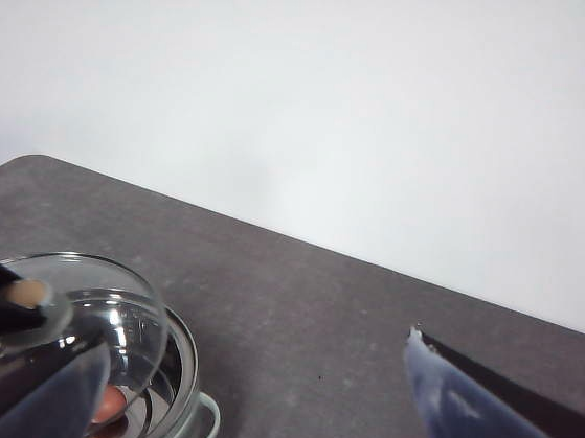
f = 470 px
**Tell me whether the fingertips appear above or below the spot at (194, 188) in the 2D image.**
below

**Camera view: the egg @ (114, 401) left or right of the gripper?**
left

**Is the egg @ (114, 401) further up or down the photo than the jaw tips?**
down

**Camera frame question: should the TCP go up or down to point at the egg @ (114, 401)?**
down

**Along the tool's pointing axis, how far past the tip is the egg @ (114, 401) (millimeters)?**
284 millimeters

